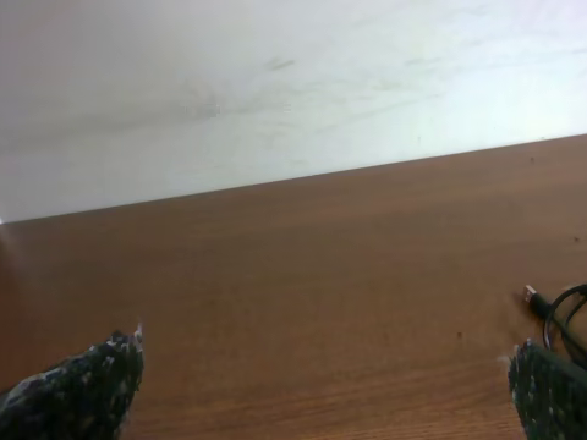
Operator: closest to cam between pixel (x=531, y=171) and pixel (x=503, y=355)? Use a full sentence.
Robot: In the depth comparison of pixel (x=531, y=171) and pixel (x=503, y=355), the closer one is pixel (x=503, y=355).
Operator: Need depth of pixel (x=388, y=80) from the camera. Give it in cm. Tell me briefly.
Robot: The z-distance from the camera to pixel (x=388, y=80) is 55.7 cm.
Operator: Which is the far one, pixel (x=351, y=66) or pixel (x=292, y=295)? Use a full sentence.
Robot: Comparing pixel (x=292, y=295) and pixel (x=351, y=66), the more distant object is pixel (x=351, y=66).
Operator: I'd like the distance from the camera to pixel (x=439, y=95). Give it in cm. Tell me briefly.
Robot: The camera's distance to pixel (x=439, y=95) comes out to 56.2 cm.
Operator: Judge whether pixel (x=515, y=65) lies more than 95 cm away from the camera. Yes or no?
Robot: no
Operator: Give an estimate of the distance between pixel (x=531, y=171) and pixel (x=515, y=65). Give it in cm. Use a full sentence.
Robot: The direct distance between pixel (x=531, y=171) and pixel (x=515, y=65) works out to 16.0 cm.
